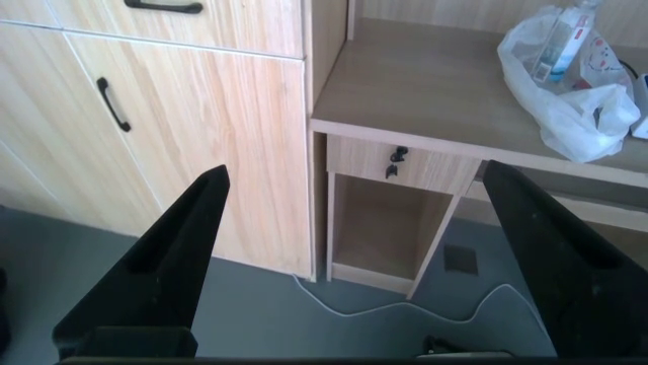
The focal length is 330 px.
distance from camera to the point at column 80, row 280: 1073 mm
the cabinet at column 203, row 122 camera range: 662 mm
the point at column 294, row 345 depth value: 984 mm
